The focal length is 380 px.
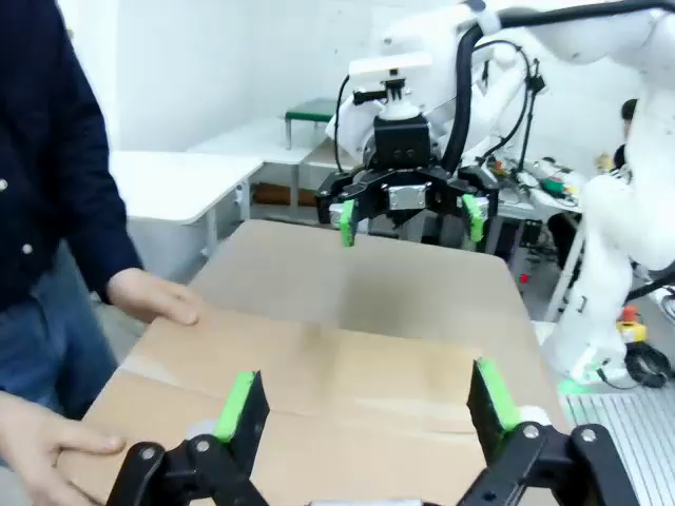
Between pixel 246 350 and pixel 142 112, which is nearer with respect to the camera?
pixel 246 350

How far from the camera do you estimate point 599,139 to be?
2726 mm

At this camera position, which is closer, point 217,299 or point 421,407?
point 421,407

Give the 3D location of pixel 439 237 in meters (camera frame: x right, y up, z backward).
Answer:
(0.649, 0.134, -2.378)

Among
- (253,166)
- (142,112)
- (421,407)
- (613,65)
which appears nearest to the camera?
(421,407)

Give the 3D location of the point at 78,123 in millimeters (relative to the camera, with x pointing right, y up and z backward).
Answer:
(-338, 176, -398)

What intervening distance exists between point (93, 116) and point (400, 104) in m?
0.40

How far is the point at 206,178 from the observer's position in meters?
1.11

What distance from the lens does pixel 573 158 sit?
2.86 metres

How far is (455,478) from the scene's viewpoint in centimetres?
25.3

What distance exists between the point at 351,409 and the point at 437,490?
101 millimetres

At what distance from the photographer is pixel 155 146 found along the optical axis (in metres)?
1.76

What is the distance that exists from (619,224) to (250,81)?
9.464ft

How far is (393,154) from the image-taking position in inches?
13.88

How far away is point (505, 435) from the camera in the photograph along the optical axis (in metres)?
0.10

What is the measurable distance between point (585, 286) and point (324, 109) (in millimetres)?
1639

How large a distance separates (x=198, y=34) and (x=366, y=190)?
2.14 metres

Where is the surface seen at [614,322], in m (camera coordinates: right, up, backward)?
(0.545, -0.124, -0.608)

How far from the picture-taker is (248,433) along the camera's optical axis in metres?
0.12

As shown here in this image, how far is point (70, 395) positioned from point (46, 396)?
9.6 cm

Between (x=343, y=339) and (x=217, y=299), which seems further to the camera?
(x=217, y=299)

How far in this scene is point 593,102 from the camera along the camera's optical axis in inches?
102.47

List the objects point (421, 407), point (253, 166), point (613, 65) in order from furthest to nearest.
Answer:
point (613, 65) > point (253, 166) > point (421, 407)
